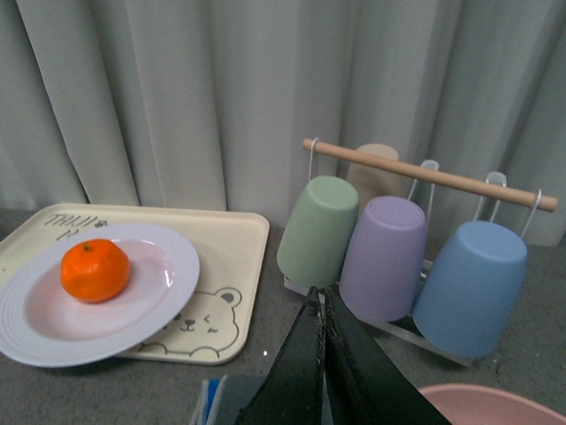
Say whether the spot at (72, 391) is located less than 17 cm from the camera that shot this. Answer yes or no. No
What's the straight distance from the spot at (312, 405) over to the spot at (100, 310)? 428 mm
